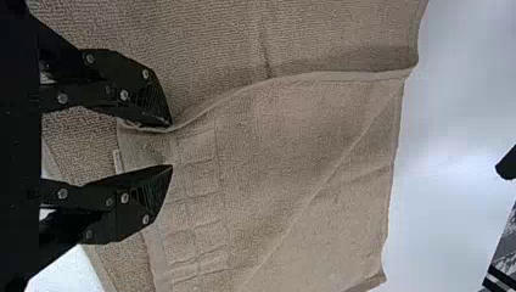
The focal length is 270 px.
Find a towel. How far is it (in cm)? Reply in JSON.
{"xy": [284, 72], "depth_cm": 22.8}
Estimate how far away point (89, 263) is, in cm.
22.1
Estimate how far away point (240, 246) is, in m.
0.266
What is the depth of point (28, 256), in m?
0.102
